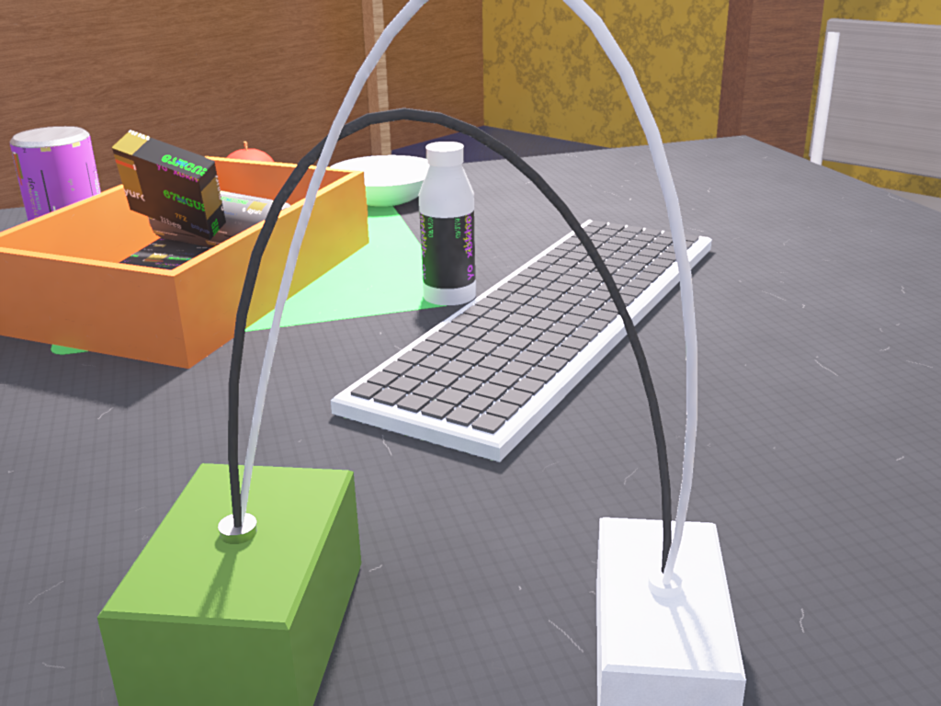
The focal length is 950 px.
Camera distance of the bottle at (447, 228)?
About 78.7 centimeters.
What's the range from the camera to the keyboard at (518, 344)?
Depth: 70.6 centimeters.
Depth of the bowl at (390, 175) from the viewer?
That's 114.4 centimeters.
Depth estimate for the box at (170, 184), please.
It's 80.2 centimeters away.
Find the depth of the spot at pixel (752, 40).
Roughly 269.5 centimeters from the viewpoint.
